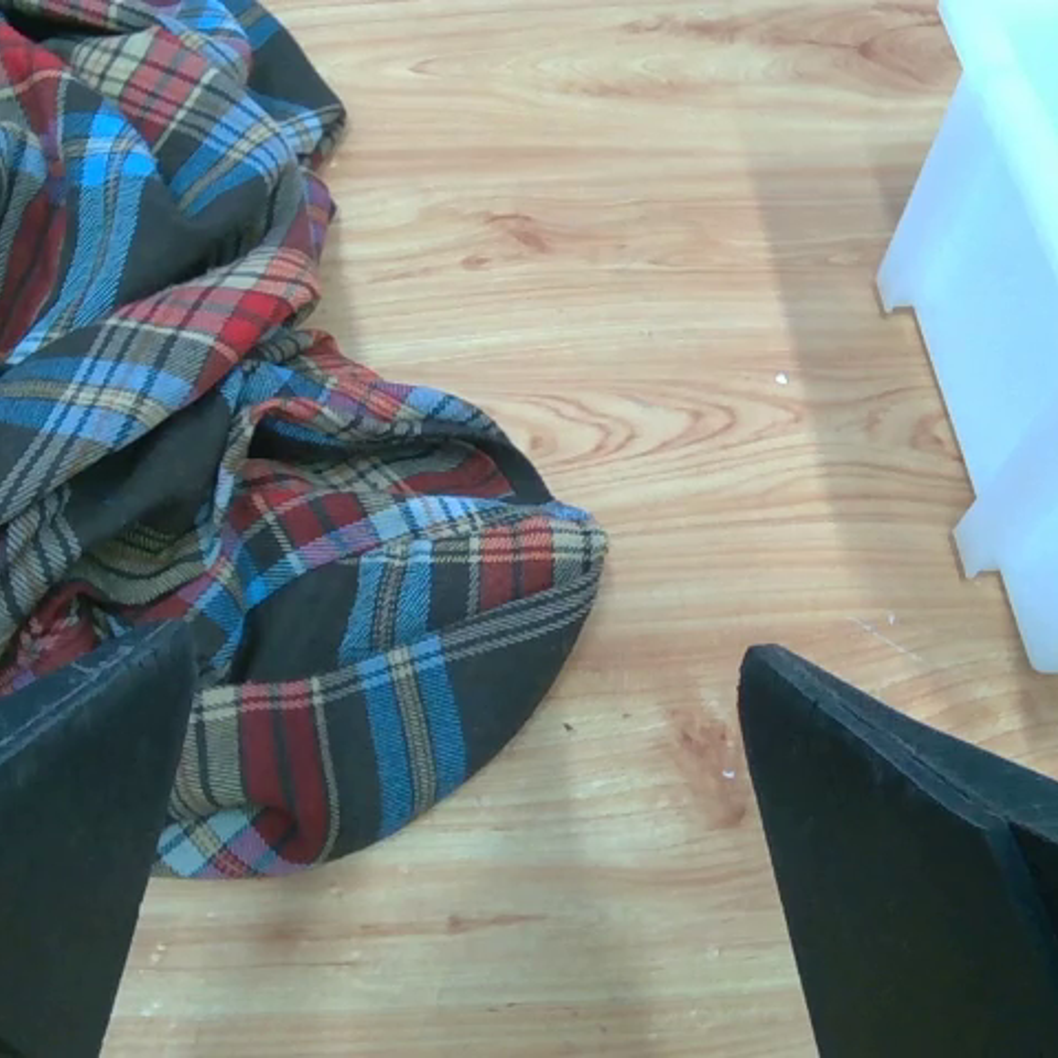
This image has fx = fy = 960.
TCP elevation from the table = 80 millimeters
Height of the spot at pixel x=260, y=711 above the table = 21 millimeters
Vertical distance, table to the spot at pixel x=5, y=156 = 72 millimeters
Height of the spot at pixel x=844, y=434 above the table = 0 millimeters
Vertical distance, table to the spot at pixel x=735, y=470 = 0 millimeters
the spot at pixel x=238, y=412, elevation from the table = 49 millimeters
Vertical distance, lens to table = 218 millimeters
